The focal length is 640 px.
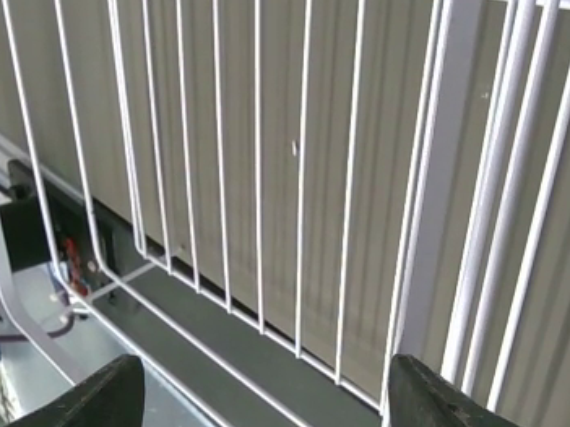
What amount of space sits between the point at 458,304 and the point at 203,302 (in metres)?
0.29

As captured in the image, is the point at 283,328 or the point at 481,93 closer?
the point at 481,93

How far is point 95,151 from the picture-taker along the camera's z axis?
50.6 centimetres

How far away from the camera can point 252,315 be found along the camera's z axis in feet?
1.31

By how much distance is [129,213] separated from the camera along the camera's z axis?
49.0cm

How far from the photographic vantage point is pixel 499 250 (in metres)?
0.25

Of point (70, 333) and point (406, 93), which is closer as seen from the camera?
point (406, 93)

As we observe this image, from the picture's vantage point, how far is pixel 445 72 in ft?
0.41

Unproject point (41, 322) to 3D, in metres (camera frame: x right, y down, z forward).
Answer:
(-0.284, 0.127, 0.729)

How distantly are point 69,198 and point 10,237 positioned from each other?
5.9 centimetres

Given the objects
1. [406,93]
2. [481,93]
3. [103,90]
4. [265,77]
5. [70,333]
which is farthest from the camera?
[70,333]

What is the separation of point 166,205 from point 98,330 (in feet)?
0.77

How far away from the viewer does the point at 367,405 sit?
33.7 centimetres

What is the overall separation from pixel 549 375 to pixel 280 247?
16.2cm

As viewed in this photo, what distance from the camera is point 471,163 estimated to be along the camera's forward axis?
0.821 ft

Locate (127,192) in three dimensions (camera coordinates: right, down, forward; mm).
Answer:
(-119, -15, 483)

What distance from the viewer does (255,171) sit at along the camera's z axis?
14.05 inches

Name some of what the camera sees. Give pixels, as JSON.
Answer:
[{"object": "rim wire", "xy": [444, 130]}]
